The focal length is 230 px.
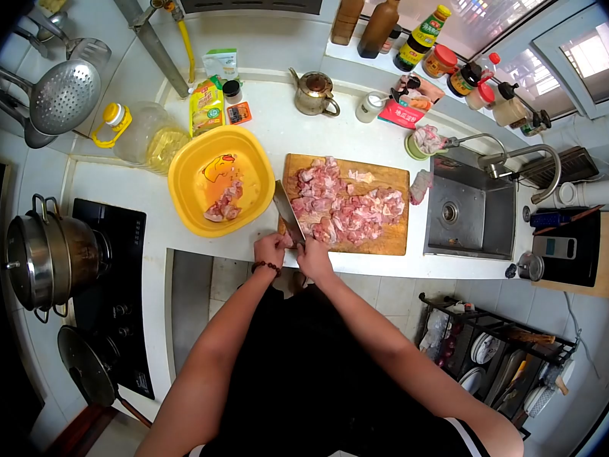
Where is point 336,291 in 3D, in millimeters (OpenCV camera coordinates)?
(66, 133, 479)

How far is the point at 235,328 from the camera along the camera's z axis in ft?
1.27

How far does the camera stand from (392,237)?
676 millimetres

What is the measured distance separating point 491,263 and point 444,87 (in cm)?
71.4

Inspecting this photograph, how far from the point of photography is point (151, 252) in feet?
2.09

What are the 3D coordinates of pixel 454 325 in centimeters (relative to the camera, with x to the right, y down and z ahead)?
(94.6, 62.7, 116.9)

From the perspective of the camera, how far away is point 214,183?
2.128 ft

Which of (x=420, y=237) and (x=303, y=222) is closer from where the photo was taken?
(x=303, y=222)

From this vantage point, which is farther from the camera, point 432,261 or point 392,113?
point 432,261

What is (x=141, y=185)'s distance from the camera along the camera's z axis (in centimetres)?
63.0

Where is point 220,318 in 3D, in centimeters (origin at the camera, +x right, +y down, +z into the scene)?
(-15.6, 16.6, 39.1)

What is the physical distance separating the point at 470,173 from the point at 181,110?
1.24 metres

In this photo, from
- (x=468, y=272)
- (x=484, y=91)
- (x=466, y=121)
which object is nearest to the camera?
(x=484, y=91)

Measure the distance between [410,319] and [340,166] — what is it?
1.41 m

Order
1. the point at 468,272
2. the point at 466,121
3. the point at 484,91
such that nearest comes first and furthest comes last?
the point at 484,91, the point at 466,121, the point at 468,272

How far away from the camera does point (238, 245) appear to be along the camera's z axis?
2.172 ft

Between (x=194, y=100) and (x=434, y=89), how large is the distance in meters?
0.77

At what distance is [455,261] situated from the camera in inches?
28.57

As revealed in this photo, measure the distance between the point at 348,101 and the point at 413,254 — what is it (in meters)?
0.56

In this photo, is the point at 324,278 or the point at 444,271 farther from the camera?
the point at 444,271

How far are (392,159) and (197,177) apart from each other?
622 mm

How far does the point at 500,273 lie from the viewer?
2.434 ft

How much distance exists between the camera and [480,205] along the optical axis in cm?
96.4
